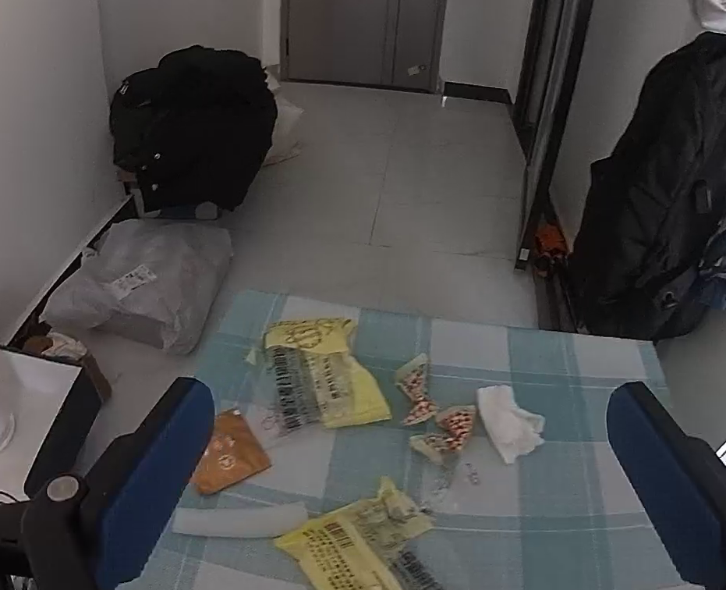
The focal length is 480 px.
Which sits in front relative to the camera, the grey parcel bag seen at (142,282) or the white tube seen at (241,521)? the white tube
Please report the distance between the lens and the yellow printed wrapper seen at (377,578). 264 mm
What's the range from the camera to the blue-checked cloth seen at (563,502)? 325 mm
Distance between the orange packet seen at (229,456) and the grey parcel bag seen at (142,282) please 700 mm
